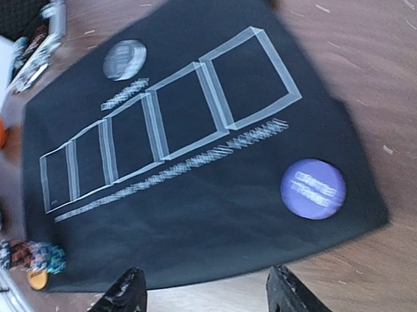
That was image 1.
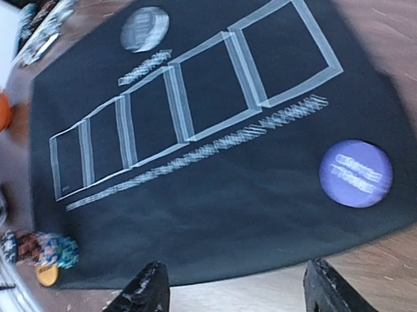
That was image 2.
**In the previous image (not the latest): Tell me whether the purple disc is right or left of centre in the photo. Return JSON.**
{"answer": "right"}

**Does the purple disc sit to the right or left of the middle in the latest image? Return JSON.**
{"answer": "right"}

